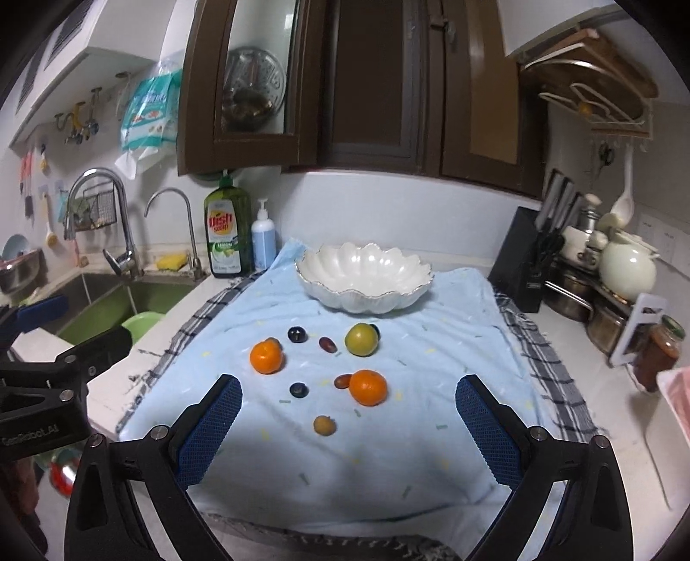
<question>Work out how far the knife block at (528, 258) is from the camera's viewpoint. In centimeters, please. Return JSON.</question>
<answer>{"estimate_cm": 48.1}</answer>
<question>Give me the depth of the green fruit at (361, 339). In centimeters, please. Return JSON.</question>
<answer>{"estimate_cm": 37.2}</answer>
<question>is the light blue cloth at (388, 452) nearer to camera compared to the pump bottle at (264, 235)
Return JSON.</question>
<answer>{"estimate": true}</answer>
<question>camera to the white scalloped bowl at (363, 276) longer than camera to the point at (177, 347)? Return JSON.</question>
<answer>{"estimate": true}</answer>
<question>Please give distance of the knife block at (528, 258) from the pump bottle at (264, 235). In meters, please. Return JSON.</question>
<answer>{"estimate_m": 0.610}</answer>
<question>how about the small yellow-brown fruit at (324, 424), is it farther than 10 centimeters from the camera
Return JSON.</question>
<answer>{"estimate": true}</answer>
